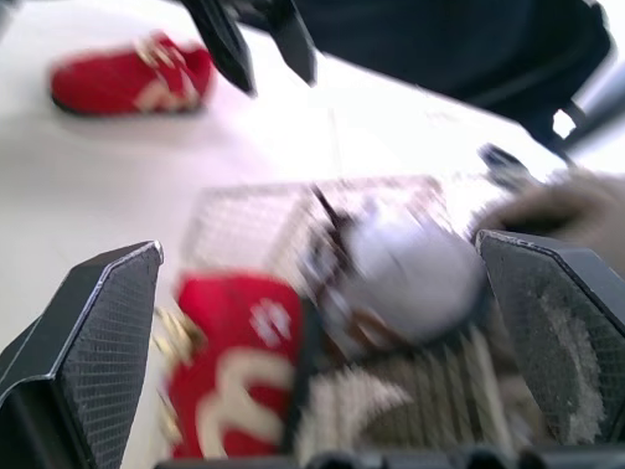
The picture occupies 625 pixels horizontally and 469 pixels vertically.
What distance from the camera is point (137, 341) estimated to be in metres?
0.088

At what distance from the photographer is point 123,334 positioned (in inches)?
3.15

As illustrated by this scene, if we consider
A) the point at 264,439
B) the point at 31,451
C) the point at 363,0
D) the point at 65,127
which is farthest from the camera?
the point at 363,0

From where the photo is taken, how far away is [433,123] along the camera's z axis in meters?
0.717

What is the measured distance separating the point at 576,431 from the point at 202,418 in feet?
0.551

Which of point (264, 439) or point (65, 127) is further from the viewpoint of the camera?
point (65, 127)

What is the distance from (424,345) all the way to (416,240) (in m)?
0.046

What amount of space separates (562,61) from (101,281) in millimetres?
1051

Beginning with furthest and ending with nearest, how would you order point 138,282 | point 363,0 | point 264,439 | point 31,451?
point 363,0 > point 264,439 > point 138,282 > point 31,451

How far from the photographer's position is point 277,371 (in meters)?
0.212

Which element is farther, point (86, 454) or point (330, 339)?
point (330, 339)

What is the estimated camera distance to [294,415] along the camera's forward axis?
0.695ft

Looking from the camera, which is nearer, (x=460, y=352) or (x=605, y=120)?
(x=460, y=352)

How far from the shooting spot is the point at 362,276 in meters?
0.210

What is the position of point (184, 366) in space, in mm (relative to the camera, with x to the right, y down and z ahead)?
(-58, 60, 217)

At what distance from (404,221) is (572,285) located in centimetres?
13.9

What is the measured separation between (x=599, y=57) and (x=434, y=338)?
970 mm

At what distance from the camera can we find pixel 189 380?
21.4 centimetres

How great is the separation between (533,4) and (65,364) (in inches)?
41.42

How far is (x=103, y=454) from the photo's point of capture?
6.9cm

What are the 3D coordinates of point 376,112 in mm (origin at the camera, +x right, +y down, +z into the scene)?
(87, -169, 671)

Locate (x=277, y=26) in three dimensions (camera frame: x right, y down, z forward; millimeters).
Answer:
(-27, -160, 368)

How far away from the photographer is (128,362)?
0.270 feet
